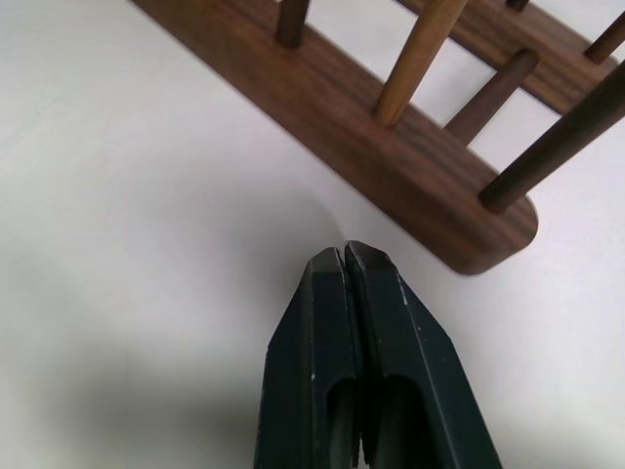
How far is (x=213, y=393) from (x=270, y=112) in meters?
0.087

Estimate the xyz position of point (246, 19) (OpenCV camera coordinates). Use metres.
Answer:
(-0.018, -0.066, 0.117)

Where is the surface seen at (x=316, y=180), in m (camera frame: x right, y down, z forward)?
(0.003, -0.017, 0.122)

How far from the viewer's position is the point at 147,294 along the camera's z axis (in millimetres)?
99

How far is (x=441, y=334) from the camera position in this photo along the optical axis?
65 millimetres

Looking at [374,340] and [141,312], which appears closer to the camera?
[374,340]

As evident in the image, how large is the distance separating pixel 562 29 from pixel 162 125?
6.72 inches

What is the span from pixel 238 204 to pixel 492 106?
10.4 cm

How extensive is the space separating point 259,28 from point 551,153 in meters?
0.088

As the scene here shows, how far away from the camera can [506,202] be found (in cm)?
10.0

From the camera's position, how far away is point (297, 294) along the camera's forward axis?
74 mm

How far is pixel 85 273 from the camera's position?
0.324ft

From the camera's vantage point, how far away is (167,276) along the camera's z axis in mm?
102

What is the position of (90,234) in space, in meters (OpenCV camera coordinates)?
(-0.058, 0.000, 0.103)

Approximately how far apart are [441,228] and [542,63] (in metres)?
0.107

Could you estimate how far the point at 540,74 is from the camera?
164mm

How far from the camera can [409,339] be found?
0.062m

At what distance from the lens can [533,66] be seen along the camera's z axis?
161mm

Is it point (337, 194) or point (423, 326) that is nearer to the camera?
point (423, 326)

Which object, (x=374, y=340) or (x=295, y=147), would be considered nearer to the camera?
(x=374, y=340)

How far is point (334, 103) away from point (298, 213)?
34 millimetres
